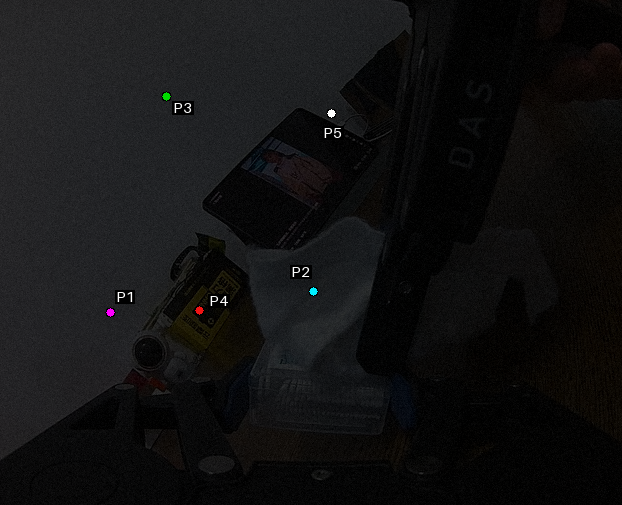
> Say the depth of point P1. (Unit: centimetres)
64.6
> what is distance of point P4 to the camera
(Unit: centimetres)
67.9
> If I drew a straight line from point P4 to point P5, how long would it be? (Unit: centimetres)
77.0
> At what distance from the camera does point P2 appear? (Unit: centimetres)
12.4
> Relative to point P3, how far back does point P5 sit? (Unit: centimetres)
23.4
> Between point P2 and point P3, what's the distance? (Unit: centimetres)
96.7
